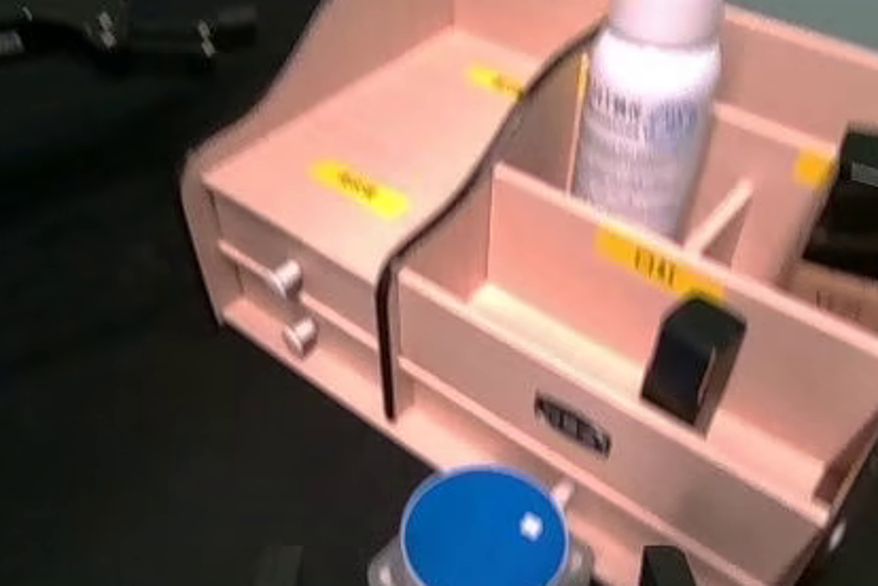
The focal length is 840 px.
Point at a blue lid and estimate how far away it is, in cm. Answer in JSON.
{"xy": [484, 531], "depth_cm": 26.7}
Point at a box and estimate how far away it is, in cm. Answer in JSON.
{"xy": [389, 232], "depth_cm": 32.8}
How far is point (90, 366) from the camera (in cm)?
38.8
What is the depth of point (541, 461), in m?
0.312
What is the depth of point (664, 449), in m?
0.257
